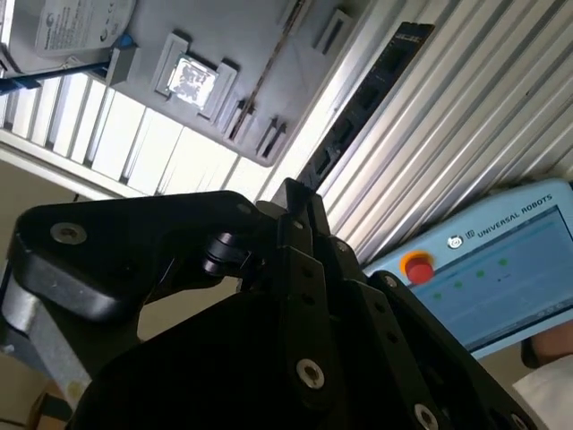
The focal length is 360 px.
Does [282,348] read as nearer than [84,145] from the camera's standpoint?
Yes

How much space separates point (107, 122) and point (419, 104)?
12.22 inches

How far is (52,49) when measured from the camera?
0.702 ft

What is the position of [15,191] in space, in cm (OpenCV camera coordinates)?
(-30.4, -2.6, 39.4)

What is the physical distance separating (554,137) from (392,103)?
17.8 centimetres

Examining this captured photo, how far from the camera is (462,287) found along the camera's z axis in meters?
0.42

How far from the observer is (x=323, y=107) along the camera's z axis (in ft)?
1.14

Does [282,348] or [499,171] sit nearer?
[282,348]

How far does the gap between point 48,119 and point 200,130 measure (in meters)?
0.15

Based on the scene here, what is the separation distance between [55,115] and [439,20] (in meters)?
0.38

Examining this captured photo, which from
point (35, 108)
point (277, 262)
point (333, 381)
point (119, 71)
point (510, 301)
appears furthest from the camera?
point (510, 301)

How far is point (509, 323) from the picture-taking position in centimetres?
45.2

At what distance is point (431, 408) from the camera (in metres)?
0.07

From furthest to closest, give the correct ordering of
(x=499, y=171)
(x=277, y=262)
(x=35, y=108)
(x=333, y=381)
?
(x=499, y=171) > (x=35, y=108) > (x=277, y=262) > (x=333, y=381)

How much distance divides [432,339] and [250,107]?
0.29 metres

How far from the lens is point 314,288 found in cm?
8.6

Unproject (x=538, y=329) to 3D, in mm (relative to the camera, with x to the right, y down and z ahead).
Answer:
(327, 148, 453)

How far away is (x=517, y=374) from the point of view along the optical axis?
61.3 cm

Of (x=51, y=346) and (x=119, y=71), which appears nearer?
(x=51, y=346)

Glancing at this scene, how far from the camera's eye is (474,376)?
8.3cm

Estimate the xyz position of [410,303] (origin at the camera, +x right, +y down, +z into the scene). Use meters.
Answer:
(0.037, 0.027, 0.106)

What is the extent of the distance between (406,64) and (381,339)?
100 mm

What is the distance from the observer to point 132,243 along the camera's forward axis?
79mm
